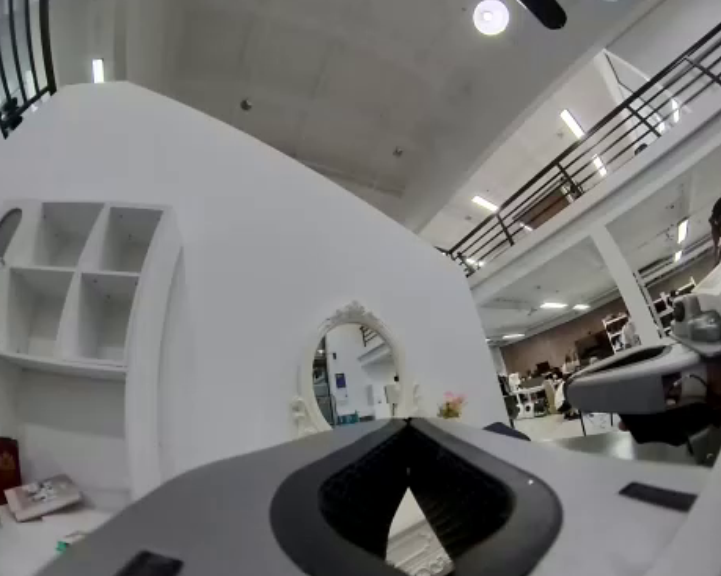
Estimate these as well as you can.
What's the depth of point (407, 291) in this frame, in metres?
1.516 m
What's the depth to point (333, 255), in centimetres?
141.9 cm
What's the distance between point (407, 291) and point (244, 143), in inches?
63.4 in
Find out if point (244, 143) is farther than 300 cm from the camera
nope
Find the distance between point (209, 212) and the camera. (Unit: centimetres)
122.2 cm
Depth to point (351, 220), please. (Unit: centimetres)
162.7 cm
